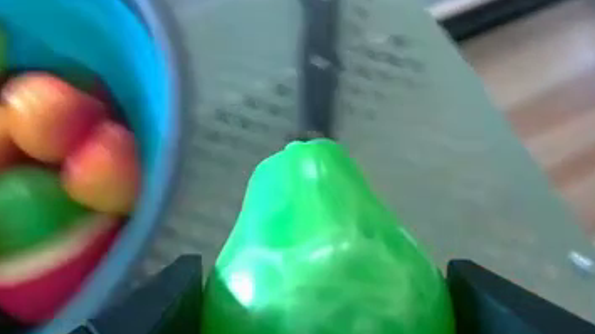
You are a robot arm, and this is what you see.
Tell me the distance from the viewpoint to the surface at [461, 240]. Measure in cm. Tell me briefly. About 23.8 cm.
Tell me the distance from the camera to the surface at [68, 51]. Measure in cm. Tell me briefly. Approximately 24.0 cm.
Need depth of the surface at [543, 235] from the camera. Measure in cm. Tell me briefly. That's 23.9 cm.
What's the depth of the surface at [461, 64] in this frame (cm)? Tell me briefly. 27.5 cm, roughly.
